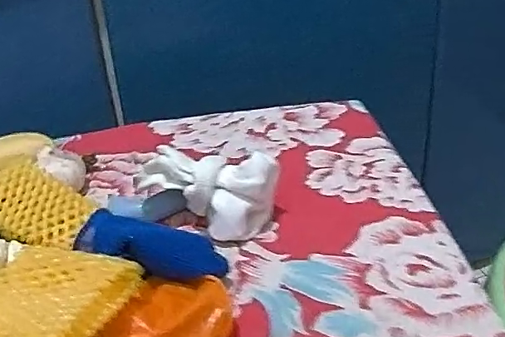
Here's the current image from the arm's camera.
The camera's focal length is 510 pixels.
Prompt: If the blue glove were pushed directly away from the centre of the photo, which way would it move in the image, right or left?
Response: left

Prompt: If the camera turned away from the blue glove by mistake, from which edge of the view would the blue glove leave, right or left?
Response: left

